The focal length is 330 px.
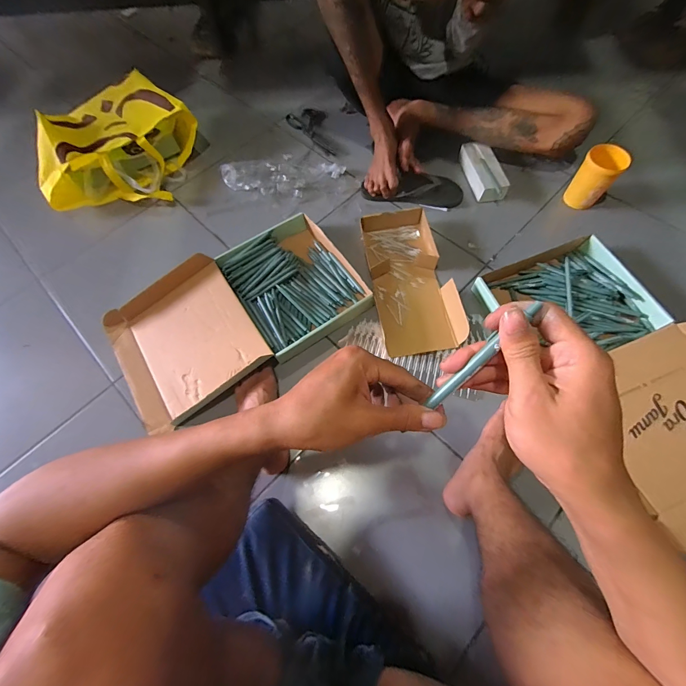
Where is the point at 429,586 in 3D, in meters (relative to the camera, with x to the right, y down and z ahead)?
(0.144, 0.406, 0.545)

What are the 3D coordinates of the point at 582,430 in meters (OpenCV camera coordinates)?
(0.141, 0.051, 0.193)

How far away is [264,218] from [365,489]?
76.9 centimetres

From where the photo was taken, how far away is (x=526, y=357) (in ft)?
0.704

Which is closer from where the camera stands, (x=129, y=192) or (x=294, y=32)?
(x=129, y=192)

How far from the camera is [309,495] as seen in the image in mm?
631

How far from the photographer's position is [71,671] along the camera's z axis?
169 mm

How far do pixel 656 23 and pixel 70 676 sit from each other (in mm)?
1954

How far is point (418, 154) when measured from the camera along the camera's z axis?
3.091 feet

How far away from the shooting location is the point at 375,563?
0.577 metres

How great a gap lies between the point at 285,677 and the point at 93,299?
874 mm

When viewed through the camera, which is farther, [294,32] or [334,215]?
[294,32]

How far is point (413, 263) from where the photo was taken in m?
0.795

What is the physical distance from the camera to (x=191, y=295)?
751 millimetres

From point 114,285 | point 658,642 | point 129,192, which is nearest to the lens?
point 658,642

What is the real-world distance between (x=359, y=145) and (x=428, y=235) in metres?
0.399

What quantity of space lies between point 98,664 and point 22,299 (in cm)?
93.8

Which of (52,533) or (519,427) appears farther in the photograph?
(52,533)

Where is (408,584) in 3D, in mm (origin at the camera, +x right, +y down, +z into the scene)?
(110, 409, 554)

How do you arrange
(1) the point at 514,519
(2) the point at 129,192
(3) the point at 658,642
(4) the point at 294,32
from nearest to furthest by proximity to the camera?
(3) the point at 658,642, (1) the point at 514,519, (2) the point at 129,192, (4) the point at 294,32

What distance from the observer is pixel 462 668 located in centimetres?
47.9

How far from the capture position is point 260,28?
1.392 meters

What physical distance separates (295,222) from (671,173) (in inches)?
41.18
